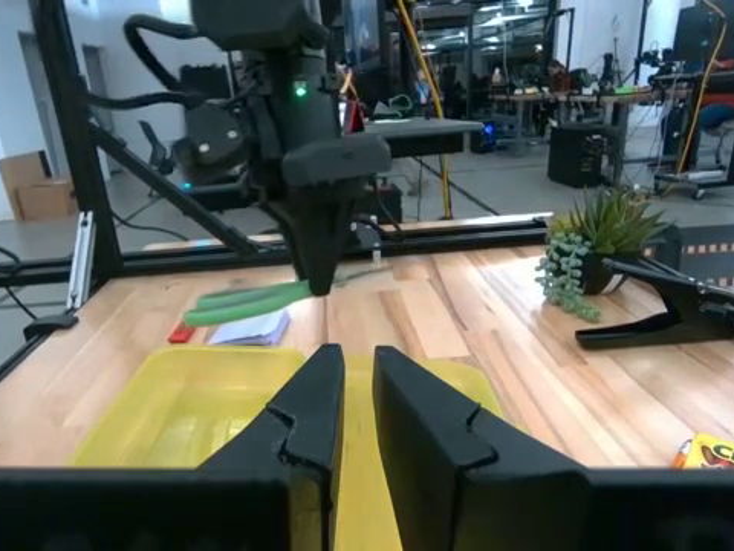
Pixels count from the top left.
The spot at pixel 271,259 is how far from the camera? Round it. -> 76 centimetres.
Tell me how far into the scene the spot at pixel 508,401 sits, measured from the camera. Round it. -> 44 centimetres.
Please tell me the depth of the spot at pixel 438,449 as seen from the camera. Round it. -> 7 centimetres.
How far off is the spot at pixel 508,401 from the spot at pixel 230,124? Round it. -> 32 centimetres.
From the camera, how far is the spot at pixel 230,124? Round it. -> 30 centimetres.
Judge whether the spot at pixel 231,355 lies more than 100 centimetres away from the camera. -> No.
